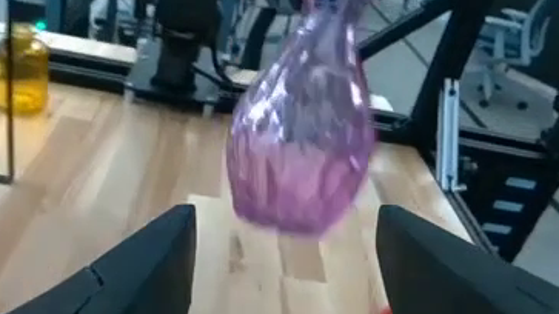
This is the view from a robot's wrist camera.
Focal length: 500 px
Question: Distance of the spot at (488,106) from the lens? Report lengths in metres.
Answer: The camera is 3.752 m from the spot at (488,106).

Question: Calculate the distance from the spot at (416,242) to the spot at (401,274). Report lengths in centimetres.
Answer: They're about 1.0 cm apart.

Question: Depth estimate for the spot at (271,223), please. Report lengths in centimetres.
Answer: Roughly 19.7 cm from the viewpoint.

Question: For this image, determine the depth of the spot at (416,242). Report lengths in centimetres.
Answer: Looks like 8.8 cm.

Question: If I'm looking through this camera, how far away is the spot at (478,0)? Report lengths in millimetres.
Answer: Around 648 mm.

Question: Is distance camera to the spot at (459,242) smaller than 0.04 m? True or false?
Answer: false

